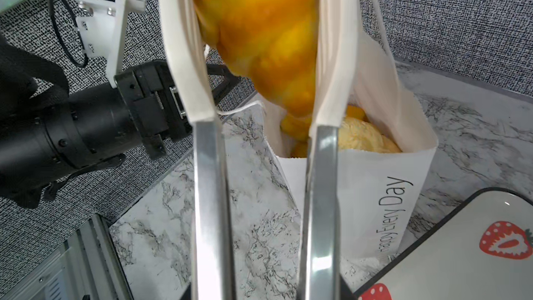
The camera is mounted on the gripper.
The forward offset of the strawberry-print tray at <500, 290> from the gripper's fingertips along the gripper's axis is 13.9 cm.
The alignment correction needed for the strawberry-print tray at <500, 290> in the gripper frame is 27.9 cm to the right and 21.8 cm down.
